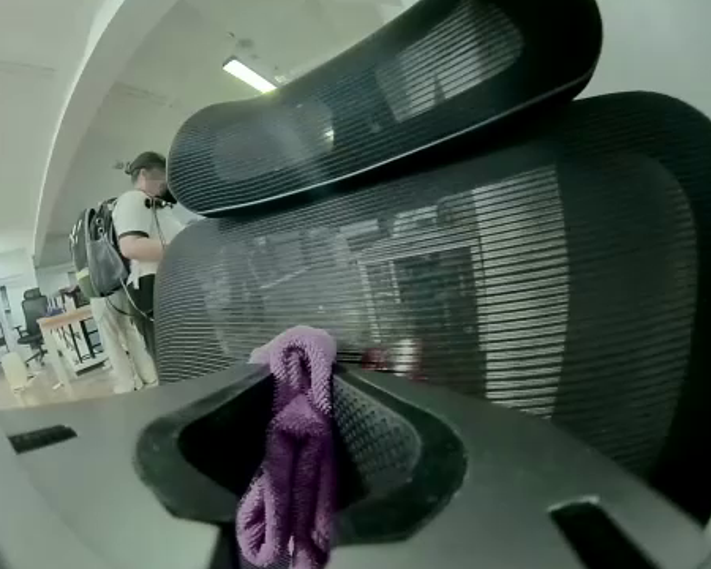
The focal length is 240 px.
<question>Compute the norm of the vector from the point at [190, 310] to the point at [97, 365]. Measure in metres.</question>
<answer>approx. 3.584m</answer>
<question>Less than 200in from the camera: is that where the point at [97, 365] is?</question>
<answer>yes</answer>
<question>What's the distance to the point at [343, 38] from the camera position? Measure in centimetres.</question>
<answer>approx. 196.6cm</answer>
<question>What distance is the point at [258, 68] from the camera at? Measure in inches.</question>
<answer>approx. 74.4in</answer>
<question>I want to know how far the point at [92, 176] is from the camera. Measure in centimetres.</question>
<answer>approx. 250.6cm</answer>
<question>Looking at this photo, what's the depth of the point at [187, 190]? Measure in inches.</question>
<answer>approx. 7.6in</answer>
